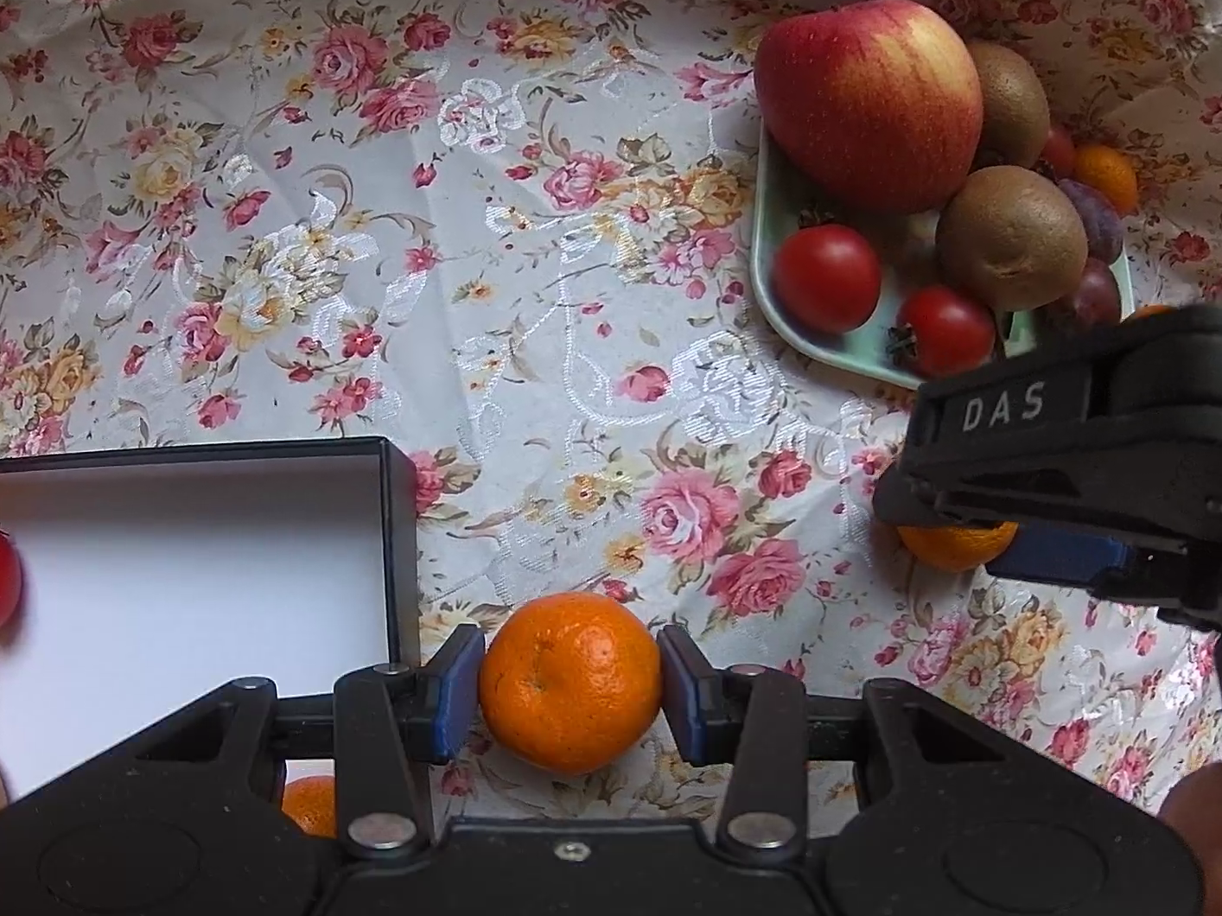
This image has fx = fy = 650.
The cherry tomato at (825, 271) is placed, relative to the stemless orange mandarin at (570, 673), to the right in this shot.
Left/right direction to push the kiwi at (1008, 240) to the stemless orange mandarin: left.
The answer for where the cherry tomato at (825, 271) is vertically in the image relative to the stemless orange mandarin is up.
